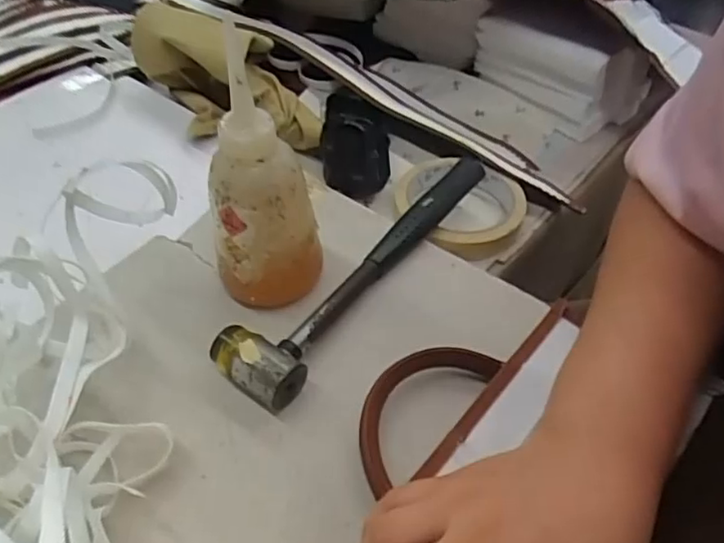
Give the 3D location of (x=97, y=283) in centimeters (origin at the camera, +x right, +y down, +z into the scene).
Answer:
(-14.9, 0.7, 34.7)

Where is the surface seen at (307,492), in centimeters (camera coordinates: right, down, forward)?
(-2.8, 11.4, 31.8)

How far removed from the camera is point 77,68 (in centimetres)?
57.3

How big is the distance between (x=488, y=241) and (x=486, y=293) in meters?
0.057

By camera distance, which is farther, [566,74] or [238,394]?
[566,74]

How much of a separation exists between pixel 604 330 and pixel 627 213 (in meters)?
0.083

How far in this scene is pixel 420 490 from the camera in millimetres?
282

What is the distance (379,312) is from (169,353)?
131 millimetres

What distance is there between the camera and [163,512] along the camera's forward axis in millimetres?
311

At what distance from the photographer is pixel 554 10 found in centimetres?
49.8

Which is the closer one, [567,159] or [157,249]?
[157,249]

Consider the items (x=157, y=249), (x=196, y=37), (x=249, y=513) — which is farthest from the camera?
(x=196, y=37)

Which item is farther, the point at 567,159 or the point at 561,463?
the point at 567,159

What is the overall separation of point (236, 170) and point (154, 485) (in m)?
0.171

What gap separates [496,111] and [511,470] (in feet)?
1.194

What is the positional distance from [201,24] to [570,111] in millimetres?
320

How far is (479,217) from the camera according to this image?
476 millimetres

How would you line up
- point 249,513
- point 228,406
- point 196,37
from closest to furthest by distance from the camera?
point 249,513 < point 228,406 < point 196,37

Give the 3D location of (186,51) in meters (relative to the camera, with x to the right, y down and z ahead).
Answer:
(-0.140, -0.175, 0.500)

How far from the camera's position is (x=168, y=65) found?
52.4 centimetres

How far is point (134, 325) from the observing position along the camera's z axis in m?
0.386

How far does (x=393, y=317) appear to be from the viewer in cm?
38.3

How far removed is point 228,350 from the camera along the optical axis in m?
0.353
